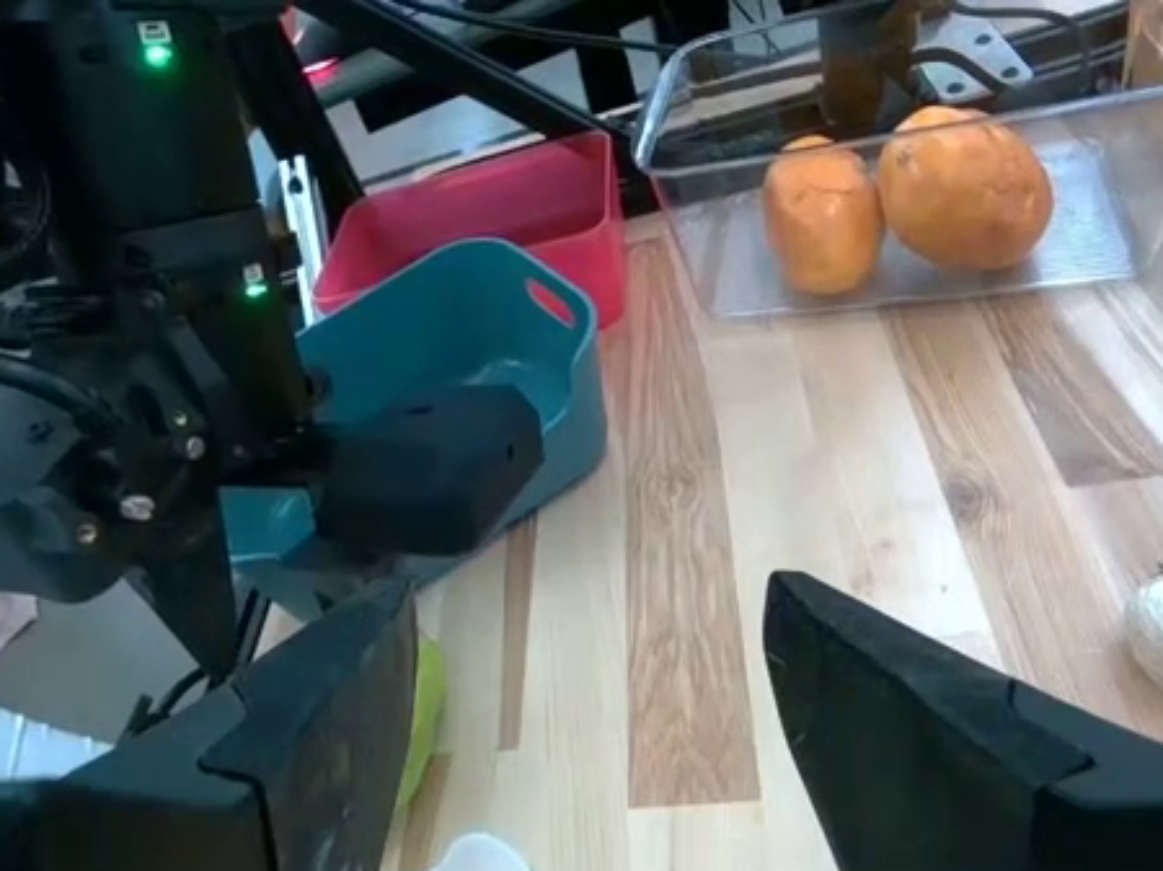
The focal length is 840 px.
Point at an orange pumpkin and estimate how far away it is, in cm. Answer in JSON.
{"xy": [965, 192], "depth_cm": 37.7}
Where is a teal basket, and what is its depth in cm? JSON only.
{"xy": [479, 319], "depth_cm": 48.5}
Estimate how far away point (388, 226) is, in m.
0.604
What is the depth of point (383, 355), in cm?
47.7
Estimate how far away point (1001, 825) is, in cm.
6.2
